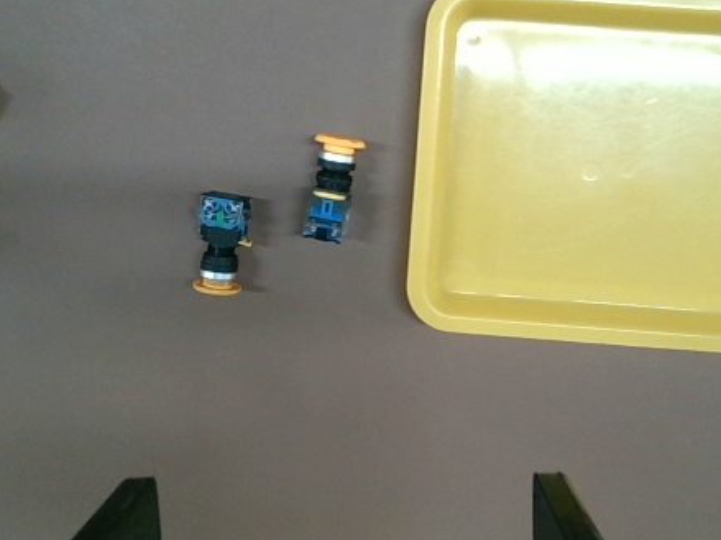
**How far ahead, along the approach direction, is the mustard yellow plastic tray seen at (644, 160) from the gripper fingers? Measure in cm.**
Around 34 centimeters to go.

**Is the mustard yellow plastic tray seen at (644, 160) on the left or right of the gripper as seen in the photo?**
Easy: right.

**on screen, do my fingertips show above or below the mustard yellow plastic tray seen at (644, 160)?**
In the camera image, the fingertips are below the mustard yellow plastic tray seen at (644, 160).

